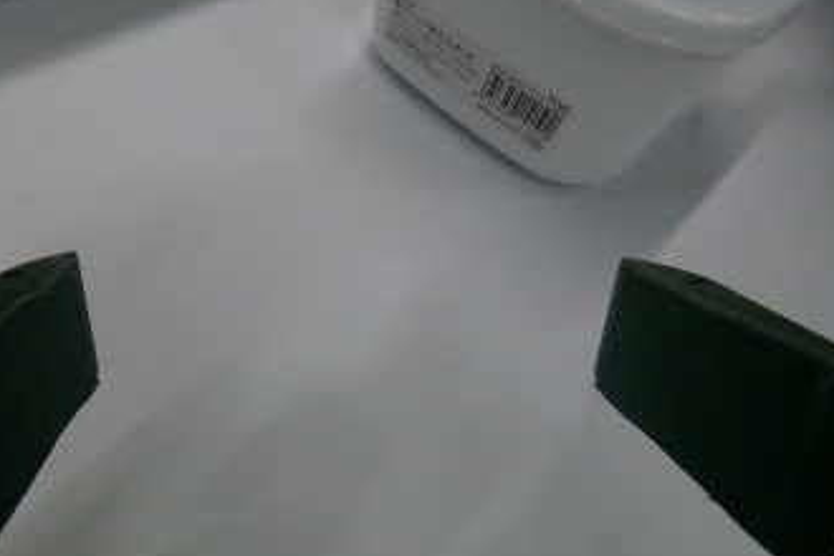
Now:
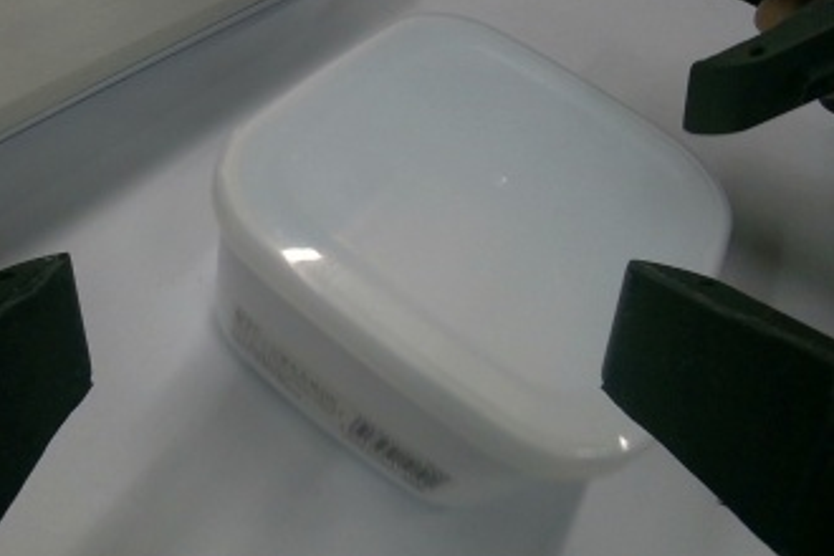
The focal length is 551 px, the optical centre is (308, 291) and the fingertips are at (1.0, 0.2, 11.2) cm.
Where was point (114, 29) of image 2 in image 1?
out of view
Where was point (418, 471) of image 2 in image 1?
[539, 117]
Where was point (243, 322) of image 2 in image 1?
[400, 3]
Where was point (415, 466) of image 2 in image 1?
[538, 110]
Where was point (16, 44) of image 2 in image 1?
out of view
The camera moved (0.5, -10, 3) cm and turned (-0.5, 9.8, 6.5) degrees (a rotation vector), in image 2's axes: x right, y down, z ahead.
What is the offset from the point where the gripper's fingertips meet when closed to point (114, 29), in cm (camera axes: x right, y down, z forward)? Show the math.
Same point in image 1: out of view, so can't triangulate
Depth by eye ≈ 21.8 cm
Right of the camera = (x - centre x) × depth / focal length = (114 - 308) × 21.8 / 551 = -7.7 cm
Down from the camera = (y - centre y) × depth / focal length = (29 - 291) × 21.8 / 551 = -10.4 cm
From the fingertips = (right, down, depth) - fingertips = (-7.7, -10.4, 21.8) - (1.0, 0.2, 11.2) = (-8.7, -10.6, 10.6) cm
Between the fingers? no
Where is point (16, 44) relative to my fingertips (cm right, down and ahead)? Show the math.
Same point in image 1: out of view, so can't triangulate
Depth by eye ≈ 20.1 cm
Right of the camera ≈ -10.8 cm
Down from the camera ≈ -9.1 cm
From the fingertips = (right, down, depth) - fingertips = (-10.8, -9.1, 20.1) - (1.0, 0.2, 11.2) = (-11.8, -9.3, 8.9) cm
Between the fingers? no
